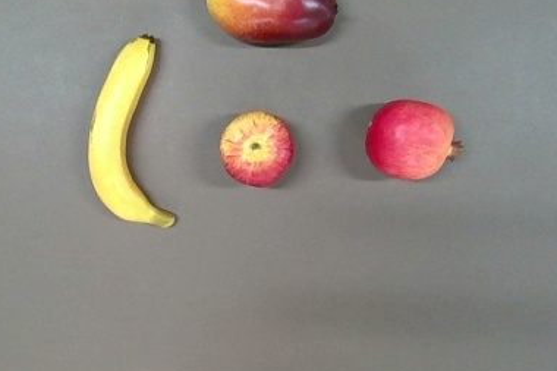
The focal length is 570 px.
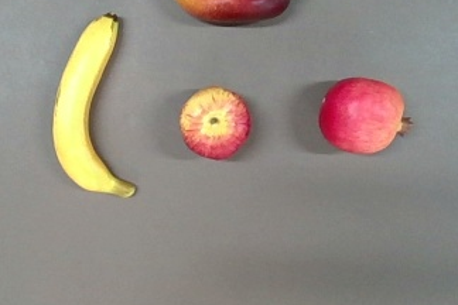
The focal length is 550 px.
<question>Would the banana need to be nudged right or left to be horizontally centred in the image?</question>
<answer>Right.</answer>
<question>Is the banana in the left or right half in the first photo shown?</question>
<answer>Left.</answer>
